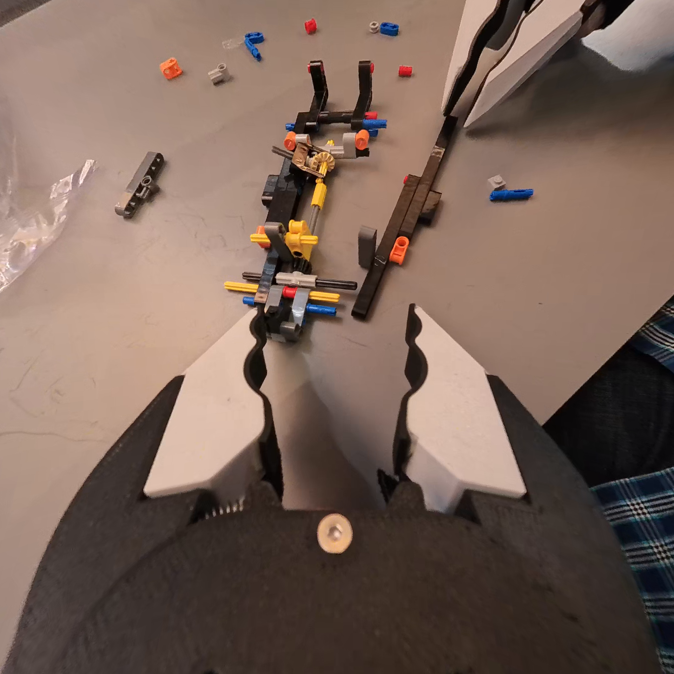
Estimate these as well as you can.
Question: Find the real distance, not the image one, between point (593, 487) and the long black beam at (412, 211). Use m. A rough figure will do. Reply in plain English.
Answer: The straight-line distance between point (593, 487) and the long black beam at (412, 211) is 0.21m.

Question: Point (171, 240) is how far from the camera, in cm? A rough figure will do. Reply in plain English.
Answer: Point (171, 240) lies at roughly 19cm from the camera.

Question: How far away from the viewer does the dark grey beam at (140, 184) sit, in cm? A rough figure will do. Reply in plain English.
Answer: The distance between the lens and the dark grey beam at (140, 184) is 20cm.

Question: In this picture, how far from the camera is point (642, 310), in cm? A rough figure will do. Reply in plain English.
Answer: Point (642, 310) is at a depth of 15cm.

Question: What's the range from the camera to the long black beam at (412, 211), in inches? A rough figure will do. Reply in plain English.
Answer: Along the camera's viewing axis, the long black beam at (412, 211) is 7in out.

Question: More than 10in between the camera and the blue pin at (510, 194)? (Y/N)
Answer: N

